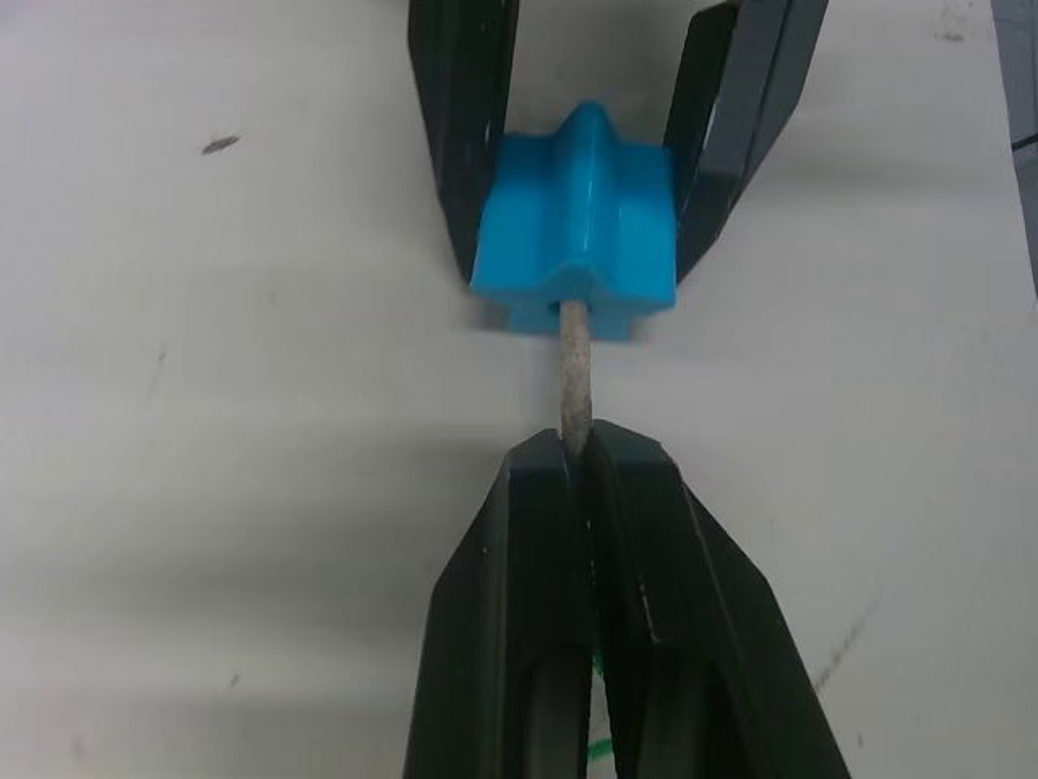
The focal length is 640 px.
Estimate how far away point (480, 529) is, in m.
0.074
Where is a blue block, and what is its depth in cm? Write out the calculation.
Pixel: (578, 226)
Edges: (572, 299), (588, 104)
Size in the image = √((588 − 572)² + (299 − 104)²) = 196 px
Actual size ≈ 3.2 cm
Distance from the camera = focal length × actual size / size in the image = 640 × 3.2 / 196 = 10.4 cm
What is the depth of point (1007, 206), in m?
0.132
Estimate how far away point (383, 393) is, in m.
0.122
